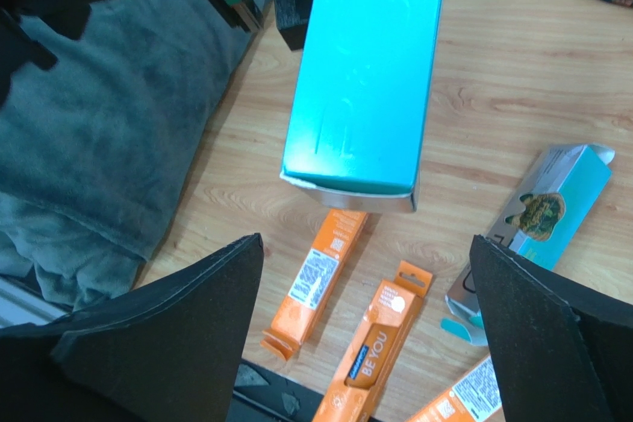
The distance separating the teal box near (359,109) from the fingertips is 6.4 cm.
